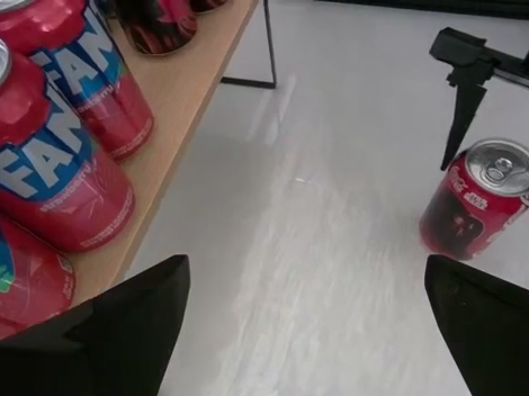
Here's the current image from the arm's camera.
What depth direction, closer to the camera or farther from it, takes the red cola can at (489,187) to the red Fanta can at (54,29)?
closer
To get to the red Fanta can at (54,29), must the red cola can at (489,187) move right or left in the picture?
left
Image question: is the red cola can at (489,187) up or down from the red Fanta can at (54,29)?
down
